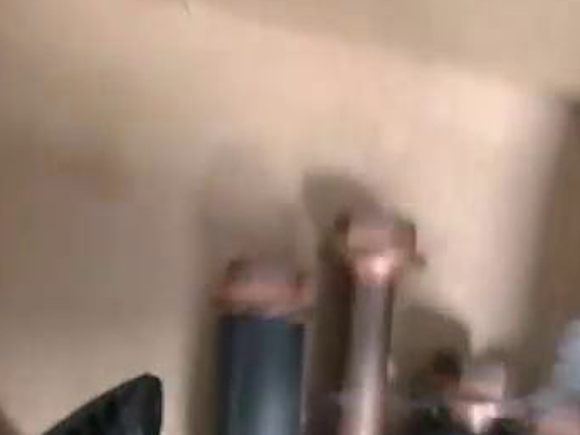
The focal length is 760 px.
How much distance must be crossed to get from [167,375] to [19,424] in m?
0.030

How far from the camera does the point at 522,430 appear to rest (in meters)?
0.142

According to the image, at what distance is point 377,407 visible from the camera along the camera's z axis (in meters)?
0.142

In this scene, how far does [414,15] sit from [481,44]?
0.015 metres

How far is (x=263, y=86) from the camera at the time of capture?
0.156 metres

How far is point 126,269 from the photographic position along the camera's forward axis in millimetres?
149

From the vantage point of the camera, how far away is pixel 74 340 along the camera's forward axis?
14.6 cm

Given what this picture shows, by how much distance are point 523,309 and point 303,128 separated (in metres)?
0.058

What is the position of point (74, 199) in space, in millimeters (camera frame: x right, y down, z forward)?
(-43, -4, 149)

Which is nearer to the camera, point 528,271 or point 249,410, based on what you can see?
point 249,410

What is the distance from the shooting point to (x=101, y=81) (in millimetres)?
152

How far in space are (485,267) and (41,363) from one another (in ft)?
0.299

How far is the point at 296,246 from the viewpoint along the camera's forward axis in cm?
15.3

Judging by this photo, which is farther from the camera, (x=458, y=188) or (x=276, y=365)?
(x=458, y=188)

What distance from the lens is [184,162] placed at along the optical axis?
152 mm

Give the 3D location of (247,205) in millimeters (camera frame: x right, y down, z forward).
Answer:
(-8, -2, 153)

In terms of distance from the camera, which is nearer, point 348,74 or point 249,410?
point 249,410

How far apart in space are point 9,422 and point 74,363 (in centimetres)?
1.7

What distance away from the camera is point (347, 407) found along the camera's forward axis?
0.142 m

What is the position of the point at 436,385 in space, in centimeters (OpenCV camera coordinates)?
(2.8, 3.2, 14.5)
